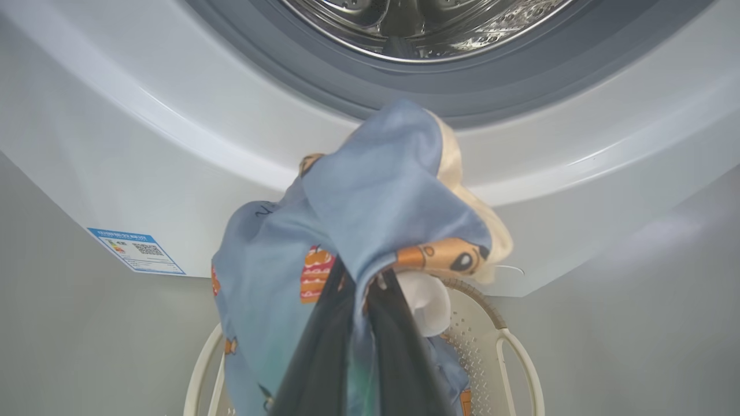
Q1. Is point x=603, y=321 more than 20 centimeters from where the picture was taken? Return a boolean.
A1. true

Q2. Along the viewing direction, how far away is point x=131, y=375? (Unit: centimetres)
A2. 31.0 centimeters

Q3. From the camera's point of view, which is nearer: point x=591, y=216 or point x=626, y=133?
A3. point x=626, y=133

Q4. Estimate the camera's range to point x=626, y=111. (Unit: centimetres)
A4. 19.3 centimeters

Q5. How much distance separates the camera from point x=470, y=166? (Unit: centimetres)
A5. 23.7 centimeters

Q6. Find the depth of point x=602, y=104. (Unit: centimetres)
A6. 19.2 centimeters

